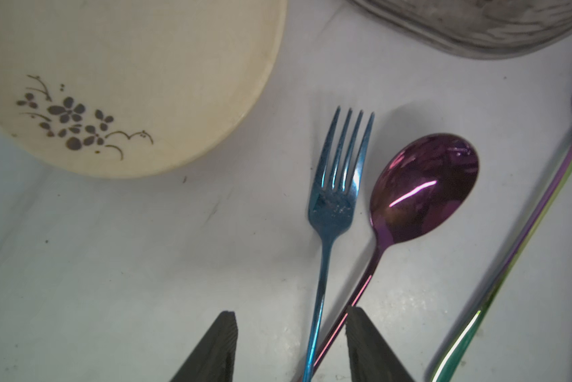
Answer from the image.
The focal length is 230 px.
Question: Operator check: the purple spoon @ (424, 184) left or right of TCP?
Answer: right

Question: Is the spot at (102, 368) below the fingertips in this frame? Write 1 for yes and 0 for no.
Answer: 1

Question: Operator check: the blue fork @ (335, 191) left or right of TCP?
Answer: right

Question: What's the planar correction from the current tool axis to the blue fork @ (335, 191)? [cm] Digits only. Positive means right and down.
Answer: 3.0, -3.5

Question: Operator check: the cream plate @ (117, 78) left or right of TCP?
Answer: left

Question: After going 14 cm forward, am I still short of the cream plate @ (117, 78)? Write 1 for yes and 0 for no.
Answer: 0

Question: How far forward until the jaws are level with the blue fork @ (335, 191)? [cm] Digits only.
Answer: 4.0

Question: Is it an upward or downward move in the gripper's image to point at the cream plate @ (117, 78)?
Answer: up

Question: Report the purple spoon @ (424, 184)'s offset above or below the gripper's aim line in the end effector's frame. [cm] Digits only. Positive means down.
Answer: -4.2

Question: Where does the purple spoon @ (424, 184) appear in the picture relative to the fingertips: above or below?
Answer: above

